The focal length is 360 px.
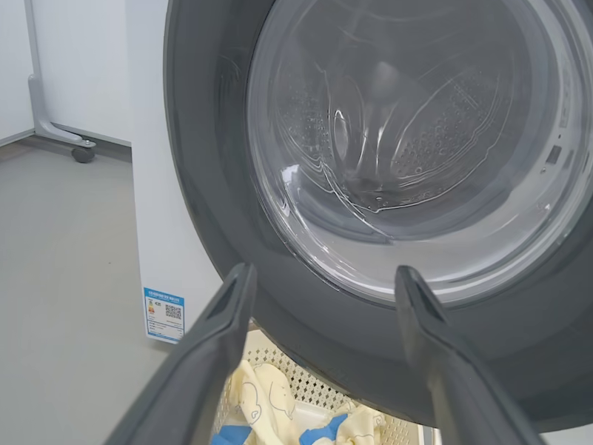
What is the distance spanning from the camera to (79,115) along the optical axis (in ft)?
3.80

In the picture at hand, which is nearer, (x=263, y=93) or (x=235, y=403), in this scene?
(x=263, y=93)

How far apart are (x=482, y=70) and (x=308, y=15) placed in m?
0.19

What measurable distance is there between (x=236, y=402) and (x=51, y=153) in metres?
1.08

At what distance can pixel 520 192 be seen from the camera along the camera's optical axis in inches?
15.34

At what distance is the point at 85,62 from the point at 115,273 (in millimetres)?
669

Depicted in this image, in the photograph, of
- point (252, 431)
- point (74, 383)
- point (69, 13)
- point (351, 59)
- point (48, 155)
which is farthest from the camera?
point (48, 155)

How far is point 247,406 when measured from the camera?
1.577 ft

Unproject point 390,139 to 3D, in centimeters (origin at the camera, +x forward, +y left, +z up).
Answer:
(43.1, -11.3, 9.9)

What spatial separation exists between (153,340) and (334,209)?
411 millimetres

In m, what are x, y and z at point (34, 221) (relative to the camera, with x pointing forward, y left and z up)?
(0.882, 0.610, 0.003)

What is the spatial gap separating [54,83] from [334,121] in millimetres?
1063

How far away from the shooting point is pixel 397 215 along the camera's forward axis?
46.1 cm

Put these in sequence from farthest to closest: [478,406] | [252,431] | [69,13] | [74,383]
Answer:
[69,13] → [74,383] → [252,431] → [478,406]

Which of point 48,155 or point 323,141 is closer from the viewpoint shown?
point 323,141

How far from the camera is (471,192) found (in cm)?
42.3

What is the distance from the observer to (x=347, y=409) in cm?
54.1

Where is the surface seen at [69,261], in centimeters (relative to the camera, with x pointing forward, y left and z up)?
(78.7, 47.0, -8.2)

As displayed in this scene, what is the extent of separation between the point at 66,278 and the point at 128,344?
0.22 meters

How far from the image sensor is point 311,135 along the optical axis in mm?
436

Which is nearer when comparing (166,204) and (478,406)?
(478,406)

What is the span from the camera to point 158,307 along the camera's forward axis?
57.9 centimetres

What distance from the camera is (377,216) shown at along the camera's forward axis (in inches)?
18.38
